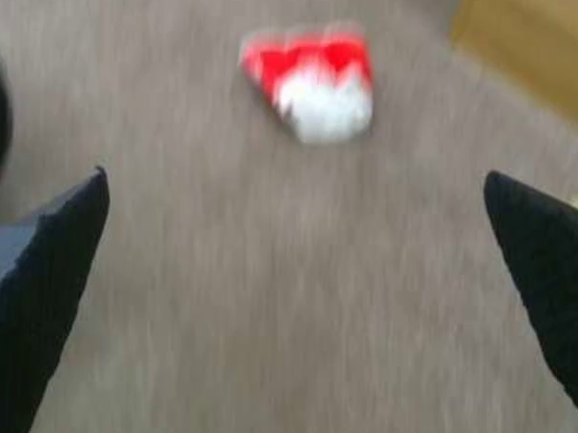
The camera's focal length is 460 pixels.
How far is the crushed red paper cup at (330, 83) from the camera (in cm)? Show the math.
Real size: about 13.9 cm
Edge pixels: (261, 91), (372, 79)
Size in pixels = sqrt((372 - 261)^2 + (91 - 79)^2) = 112 px
Depth = focal length * real size / size in pixels = 460 * 13.9 / 112 = 57.1 cm
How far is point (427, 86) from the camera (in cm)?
63.8
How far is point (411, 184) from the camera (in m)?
0.545
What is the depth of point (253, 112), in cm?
58.0
